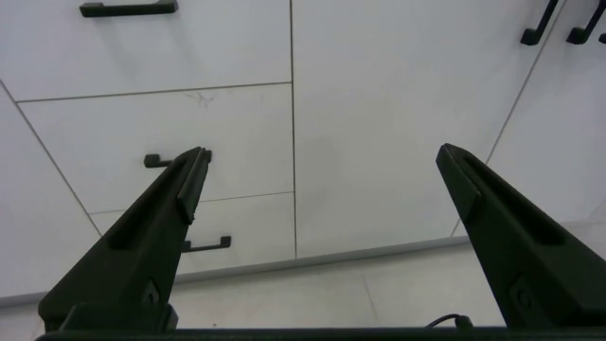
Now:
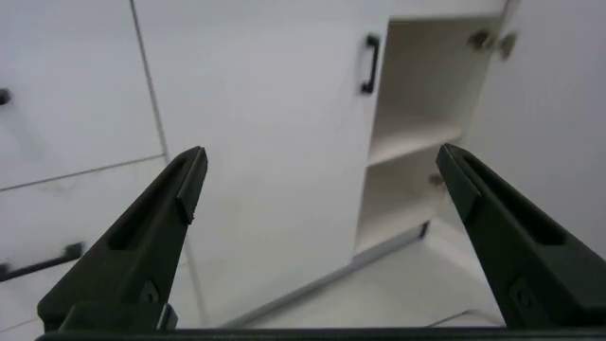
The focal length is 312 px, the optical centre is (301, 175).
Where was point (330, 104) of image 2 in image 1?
[477, 53]
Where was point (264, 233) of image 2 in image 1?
[368, 183]
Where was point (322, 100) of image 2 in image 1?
[468, 47]
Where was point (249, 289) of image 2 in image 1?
[340, 234]
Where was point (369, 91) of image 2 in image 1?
[532, 42]
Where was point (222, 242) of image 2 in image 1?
[326, 181]
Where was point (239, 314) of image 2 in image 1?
[326, 253]
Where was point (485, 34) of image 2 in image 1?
out of view
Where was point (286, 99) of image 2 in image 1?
[426, 40]
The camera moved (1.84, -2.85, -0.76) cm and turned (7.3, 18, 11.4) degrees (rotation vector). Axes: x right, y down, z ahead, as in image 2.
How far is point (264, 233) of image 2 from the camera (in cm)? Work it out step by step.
In image 1: (368, 183)
Lens distortion: small
With the camera's turn undone = (368, 183) rotated by (-7.3, -18, -11.4) degrees = (274, 219)
Shift in y = 219 - 233 = -14 px
Pixels from centre = 219 - 175 = 44 px
Depth = (focal length * move down - pixels from centre * move ahead) / shift = (312 * (-2.85) - 44 * (-0.76)) / (-14) = (-889.2 - (-33.44)) / (-14) = -855.76 / (-14) = 61.1 cm
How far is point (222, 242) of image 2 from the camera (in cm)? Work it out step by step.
In image 1: (326, 181)
Lens distortion: small
With the camera's turn undone = (326, 181) rotated by (-7.3, -18, -11.4) degrees = (232, 227)
Shift in y = 227 - 242 = -15 px
Pixels from centre = 227 - 175 = 52 px
Depth = (focal length * move down - pixels from centre * move ahead) / shift = (312 * (-2.85) - 52 * (-0.76)) / (-15) = (-889.2 - (-39.52)) / (-15) = -849.68 / (-15) = 56.6 cm
